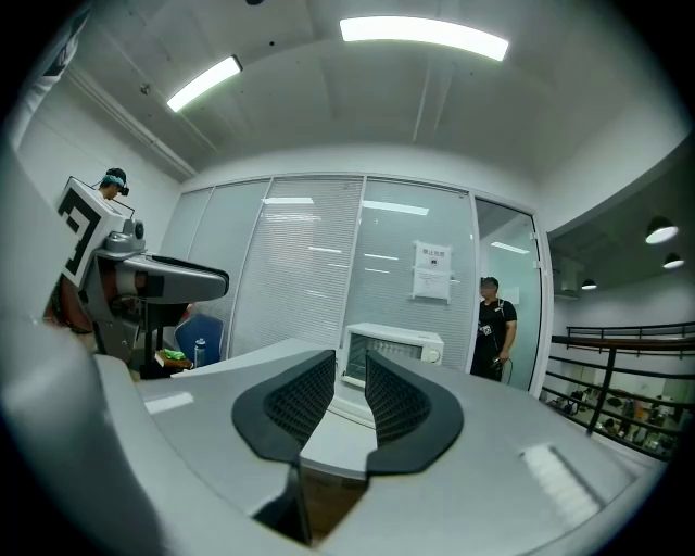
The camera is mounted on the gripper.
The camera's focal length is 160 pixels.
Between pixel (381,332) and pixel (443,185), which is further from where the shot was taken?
pixel (443,185)

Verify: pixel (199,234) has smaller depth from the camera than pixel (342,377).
Nope.

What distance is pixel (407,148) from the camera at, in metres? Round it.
1.5

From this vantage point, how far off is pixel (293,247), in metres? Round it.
1.5

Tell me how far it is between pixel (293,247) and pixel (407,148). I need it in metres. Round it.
1.7

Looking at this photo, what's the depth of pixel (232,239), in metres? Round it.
1.6

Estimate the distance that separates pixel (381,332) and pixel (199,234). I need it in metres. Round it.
2.5

